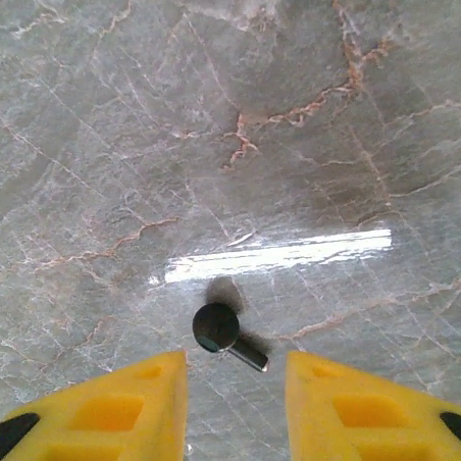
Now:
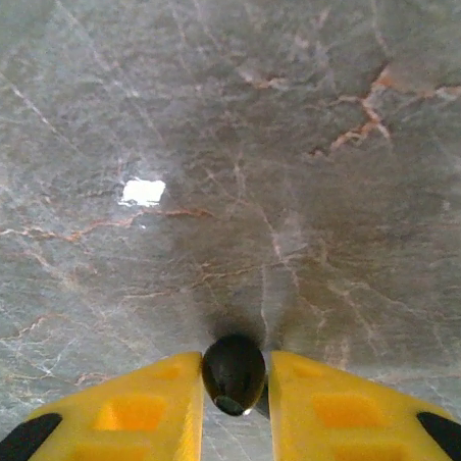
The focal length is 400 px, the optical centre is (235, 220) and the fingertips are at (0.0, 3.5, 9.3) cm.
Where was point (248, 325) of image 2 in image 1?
[225, 295]
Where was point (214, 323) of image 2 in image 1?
[206, 298]
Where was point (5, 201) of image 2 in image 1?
[68, 237]
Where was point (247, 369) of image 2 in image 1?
[219, 322]
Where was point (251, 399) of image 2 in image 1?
[227, 342]
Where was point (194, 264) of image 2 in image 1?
[182, 255]
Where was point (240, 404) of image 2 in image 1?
[216, 344]
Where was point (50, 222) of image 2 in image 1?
[94, 246]
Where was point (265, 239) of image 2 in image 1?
[217, 227]
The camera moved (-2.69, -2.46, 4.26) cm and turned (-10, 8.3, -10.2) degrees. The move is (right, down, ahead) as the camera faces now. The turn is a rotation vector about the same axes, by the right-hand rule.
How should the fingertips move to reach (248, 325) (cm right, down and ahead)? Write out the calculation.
In image 1: (225, 295)
Lens distortion: small
With the camera's turn undone = (225, 295) rotated by (10, -8.3, 10.2) degrees = (160, 217)
Shift in y = 217 - 325 = -108 px
Pixels from centre = 217 - 220 = -3 px
Depth = (focal length * move down - pixels from centre * move ahead) / shift = (400 * (-2.46) - (-3) * 4.26) / (-108) = (-984 - (-12.78)) / (-108) = -971.22 / (-108) = 9.0 cm
Right of the camera = (x - centre x) * depth / focal length = (248 - 235) * 9.0 / 400 = 0.3 cm
Down from the camera = (y - centre y) * depth / focal length = (325 - 220) * 9.0 / 400 = 2.4 cm
Offset = (right, down, depth) - fingertips = (0.3, 2.4, 9.0) - (0.0, 3.5, 9.3) = (0.3, -1.1, -0.3) cm
Would closing now pinch that exact spot? maybe
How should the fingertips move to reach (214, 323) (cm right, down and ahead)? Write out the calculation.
In image 1: (206, 298)
Lens distortion: small
With the camera's turn undone = (206, 298) rotated by (10, -8.3, 10.2) degrees = (141, 217)
Shift in y = 217 - 323 = -106 px
Pixels from centre = 217 - 220 = -3 px
Depth = (focal length * move down - pixels from centre * move ahead) / shift = (400 * (-2.46) - (-3) * 4.26) / (-106) = (-984 - (-12.78)) / (-106) = -971.22 / (-106) = 9.2 cm
Right of the camera = (x - centre x) * depth / focal length = (214 - 235) * 9.2 / 400 = -0.5 cm
Down from the camera = (y - centre y) * depth / focal length = (323 - 220) * 9.2 / 400 = 2.4 cm
Offset = (right, down, depth) - fingertips = (-0.5, 2.4, 9.2) - (0.0, 3.5, 9.3) = (-0.5, -1.1, -0.1) cm
Would closing now pinch that exact spot? maybe
